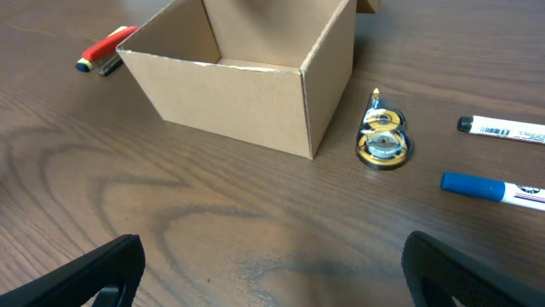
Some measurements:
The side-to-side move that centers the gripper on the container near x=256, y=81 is 1.1 centimeters to the left.
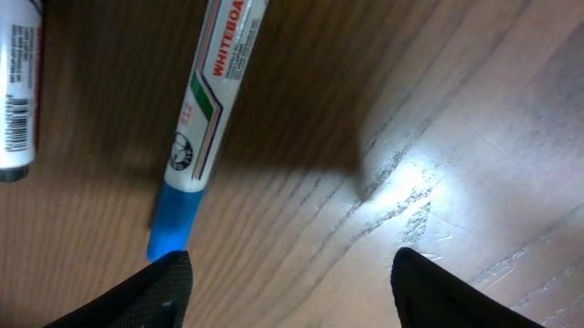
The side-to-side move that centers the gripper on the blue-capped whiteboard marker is 2.7 centimeters to the left.
